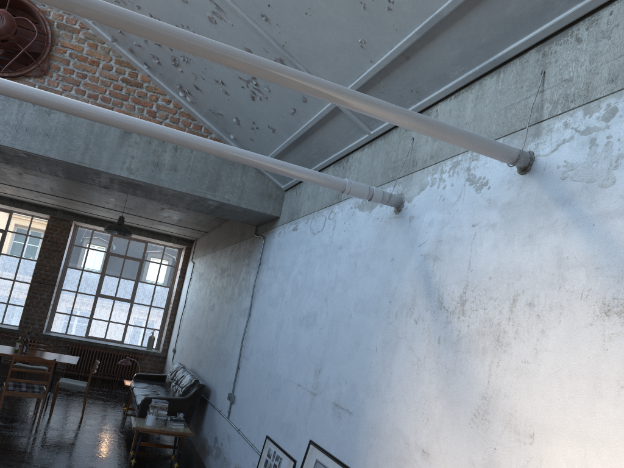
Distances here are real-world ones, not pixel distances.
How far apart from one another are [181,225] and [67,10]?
34.8 feet

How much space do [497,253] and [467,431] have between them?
0.91m

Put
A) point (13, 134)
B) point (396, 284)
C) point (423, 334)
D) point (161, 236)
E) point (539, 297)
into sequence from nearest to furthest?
point (539, 297) → point (423, 334) → point (396, 284) → point (13, 134) → point (161, 236)

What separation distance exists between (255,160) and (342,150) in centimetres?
179

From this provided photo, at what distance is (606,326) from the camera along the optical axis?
210 centimetres

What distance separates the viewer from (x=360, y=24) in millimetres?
3611

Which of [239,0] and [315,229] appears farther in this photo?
[315,229]

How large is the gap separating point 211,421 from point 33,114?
473 centimetres

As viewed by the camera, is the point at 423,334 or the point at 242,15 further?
the point at 242,15

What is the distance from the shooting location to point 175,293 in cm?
1448

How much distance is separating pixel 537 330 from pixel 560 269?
29 cm

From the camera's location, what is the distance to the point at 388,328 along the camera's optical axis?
3672 millimetres

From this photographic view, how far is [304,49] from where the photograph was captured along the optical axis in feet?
13.9

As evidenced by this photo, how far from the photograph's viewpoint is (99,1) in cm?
206

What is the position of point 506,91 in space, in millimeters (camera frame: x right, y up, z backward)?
(1102, 805, -3057)

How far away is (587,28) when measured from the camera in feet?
8.45

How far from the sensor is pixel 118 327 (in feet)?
48.0

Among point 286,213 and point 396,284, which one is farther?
point 286,213

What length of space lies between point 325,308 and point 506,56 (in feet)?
8.52

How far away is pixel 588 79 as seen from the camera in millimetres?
2490

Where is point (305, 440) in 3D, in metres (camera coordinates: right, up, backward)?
(-0.05, -1.73, -4.52)

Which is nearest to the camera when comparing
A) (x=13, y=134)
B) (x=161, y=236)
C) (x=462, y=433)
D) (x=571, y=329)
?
(x=571, y=329)

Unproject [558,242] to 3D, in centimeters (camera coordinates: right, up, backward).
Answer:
(111, -4, -243)
